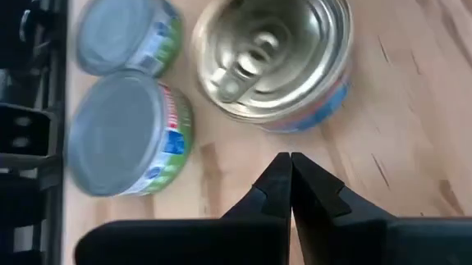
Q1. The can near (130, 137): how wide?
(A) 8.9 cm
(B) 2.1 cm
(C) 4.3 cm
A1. (A)

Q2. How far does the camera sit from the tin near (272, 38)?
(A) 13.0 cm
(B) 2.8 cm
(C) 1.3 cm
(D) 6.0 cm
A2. (A)

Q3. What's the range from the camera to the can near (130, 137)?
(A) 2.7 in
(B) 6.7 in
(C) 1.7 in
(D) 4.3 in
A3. (B)

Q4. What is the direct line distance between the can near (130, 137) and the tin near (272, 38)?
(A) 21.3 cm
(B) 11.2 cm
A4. (B)

